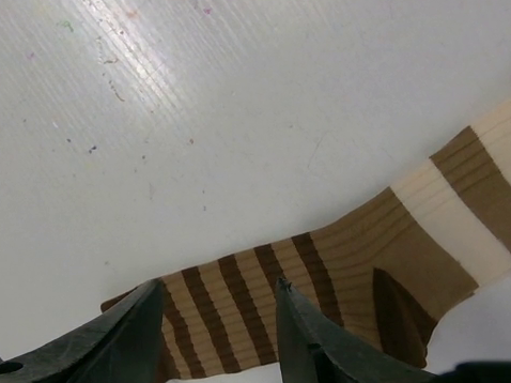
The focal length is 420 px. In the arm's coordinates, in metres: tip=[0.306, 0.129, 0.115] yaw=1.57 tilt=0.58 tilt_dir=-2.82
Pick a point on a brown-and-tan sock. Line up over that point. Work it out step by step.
Brown-and-tan sock: at (478, 213)
Spot straight below the gripper: (261, 212)
Error right in the image ≈ 0.113 m
Error up in the image ≈ 0.009 m
Image right, in the arm's axes = (cos(yaw), sin(yaw)) = (cos(1.57), sin(1.57)) = (0.001, 1.000)
Image up, in the arm's axes = (-sin(yaw), cos(yaw)) = (-1.000, 0.001)
Move = error right * image right + error up * image up = 0.113 * (0.001, 1.000) + 0.009 * (-1.000, 0.001) = (-0.009, 0.113) m
Goal = tip + move = (0.306, 0.129) + (-0.009, 0.113) = (0.297, 0.242) m
Length of the move = sqrt((-0.009)^2 + 0.113^2) = 0.113 m
Already lined up (within 0.02 m)? 0.113 >= 0.02, so no
